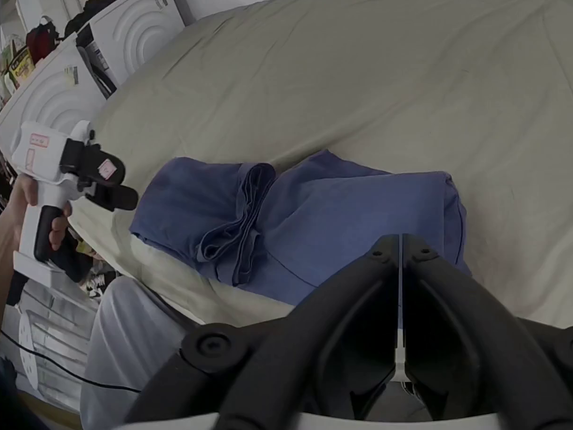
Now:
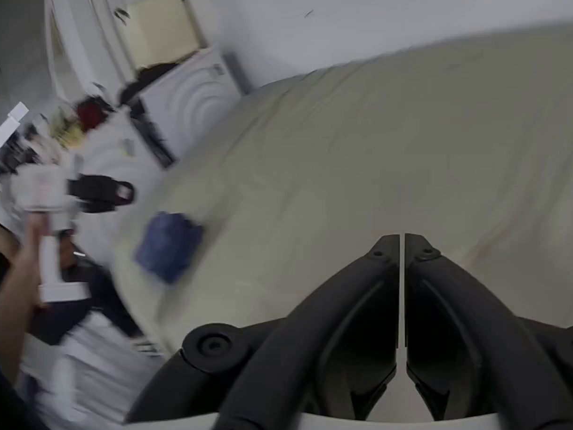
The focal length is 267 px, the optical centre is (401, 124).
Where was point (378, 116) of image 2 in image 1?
[311, 33]
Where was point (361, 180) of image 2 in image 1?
[290, 75]
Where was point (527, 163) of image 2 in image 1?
[436, 67]
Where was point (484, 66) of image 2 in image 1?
[414, 3]
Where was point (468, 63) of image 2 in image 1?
[401, 0]
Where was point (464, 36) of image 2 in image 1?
out of view
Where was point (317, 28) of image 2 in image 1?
out of view
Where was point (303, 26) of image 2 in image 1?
out of view
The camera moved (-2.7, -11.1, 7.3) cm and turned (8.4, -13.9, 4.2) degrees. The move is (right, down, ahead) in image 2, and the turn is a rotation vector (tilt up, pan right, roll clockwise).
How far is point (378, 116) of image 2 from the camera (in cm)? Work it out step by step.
In image 1: (311, 33)
Lens distortion: too large to triangulate
Depth ≈ 67.1 cm
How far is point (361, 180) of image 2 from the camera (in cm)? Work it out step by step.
In image 1: (290, 75)
Lens distortion: too large to triangulate
Depth ≈ 48.0 cm
